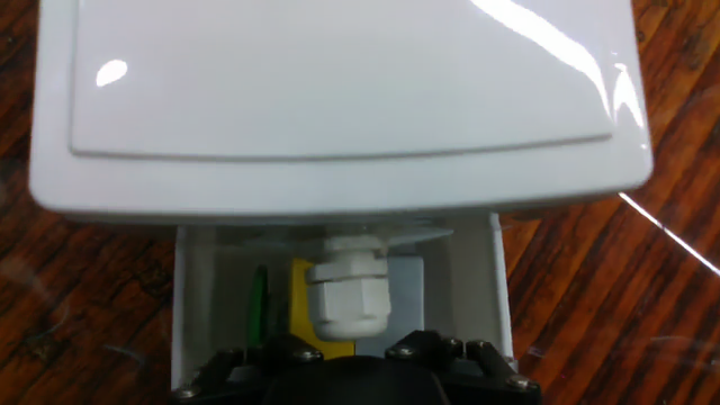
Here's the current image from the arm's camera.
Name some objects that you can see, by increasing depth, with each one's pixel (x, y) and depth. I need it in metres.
- white plastic box: [173, 111]; 0.134 m
- white cable gland: [348, 295]; 0.156 m

